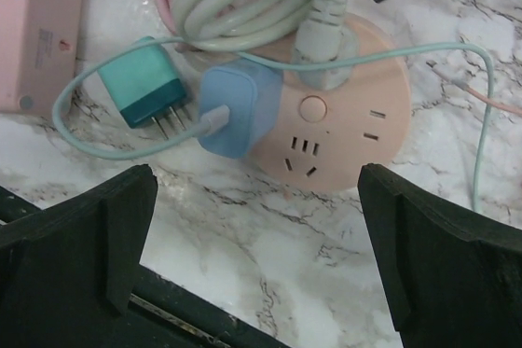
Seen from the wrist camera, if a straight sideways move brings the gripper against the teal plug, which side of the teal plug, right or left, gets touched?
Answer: right
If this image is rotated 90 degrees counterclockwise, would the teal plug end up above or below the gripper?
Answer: below
